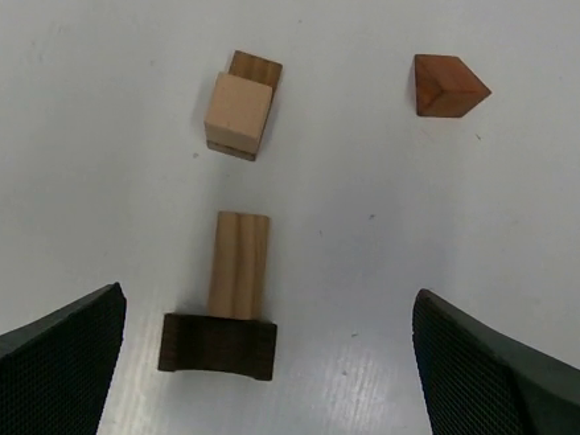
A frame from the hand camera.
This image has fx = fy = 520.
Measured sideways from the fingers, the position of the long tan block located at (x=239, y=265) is 0.8 inches left.
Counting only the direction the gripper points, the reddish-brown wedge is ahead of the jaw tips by 6.7 inches.
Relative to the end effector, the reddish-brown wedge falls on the right.
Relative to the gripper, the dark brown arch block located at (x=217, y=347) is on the left.
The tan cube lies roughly 5.8 inches from the fingertips.
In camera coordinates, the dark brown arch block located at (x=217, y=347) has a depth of 11.0 inches.
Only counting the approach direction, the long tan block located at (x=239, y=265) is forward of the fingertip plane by 3.6 inches.
